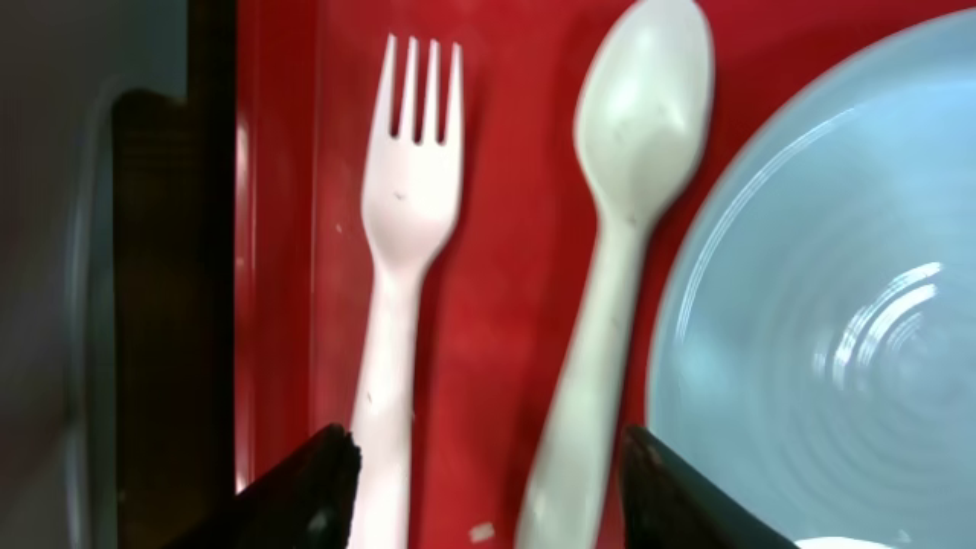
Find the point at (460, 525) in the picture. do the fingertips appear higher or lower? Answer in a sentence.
The fingertips are higher in the picture.

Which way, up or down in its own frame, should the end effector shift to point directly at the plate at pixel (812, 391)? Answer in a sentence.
In the tool frame, the vertical direction toward the plate at pixel (812, 391) is down.

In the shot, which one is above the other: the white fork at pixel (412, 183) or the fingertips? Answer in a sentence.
The white fork at pixel (412, 183) appears above the fingertips in the shot.

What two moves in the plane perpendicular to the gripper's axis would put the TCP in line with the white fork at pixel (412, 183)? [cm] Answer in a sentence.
Aligning the claw with the white fork at pixel (412, 183) in the gripper's frame takes 1.9 centimetres to the left and 3.7 centimetres up.

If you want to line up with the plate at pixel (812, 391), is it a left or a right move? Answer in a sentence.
Relative to the end effector, the plate at pixel (812, 391) falls on the right.

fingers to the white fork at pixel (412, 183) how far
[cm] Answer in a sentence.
Right now, the white fork at pixel (412, 183) is 7.1 centimetres from the gripper tips.

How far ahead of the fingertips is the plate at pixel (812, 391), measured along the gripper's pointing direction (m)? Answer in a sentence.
Depth-wise, along the approach, the plate at pixel (812, 391) lies in front of the fingers by 0.046 metres.

